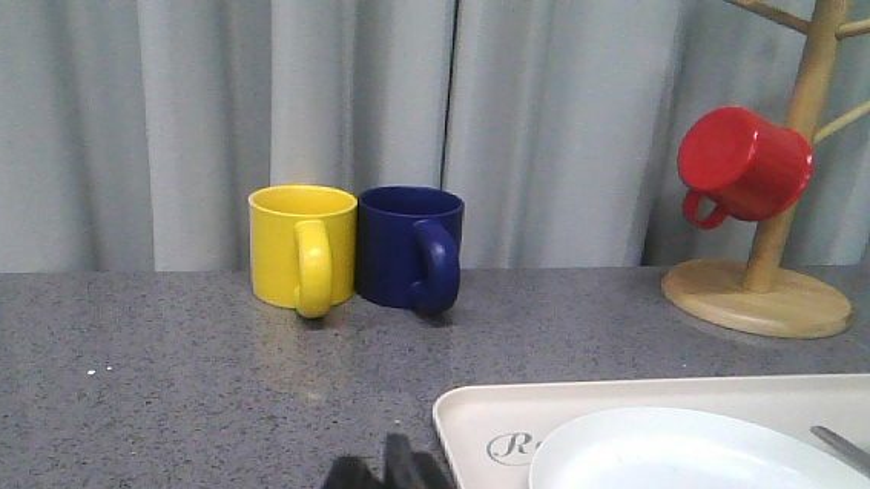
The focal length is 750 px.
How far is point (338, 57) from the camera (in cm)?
62.2
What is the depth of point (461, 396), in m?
0.486
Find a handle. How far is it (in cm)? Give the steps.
Location: (312, 292)
Endpoints: (313, 221), (313, 318)
Size in the image = 318 - 221 = 97 px
Real size: about 7.4 cm
Distance = focal length * real size / size in the image = 750 * 7.4 / 97 = 57.2 cm
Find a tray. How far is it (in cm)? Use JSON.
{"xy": [493, 428], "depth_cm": 46.7}
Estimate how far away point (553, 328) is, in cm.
60.6
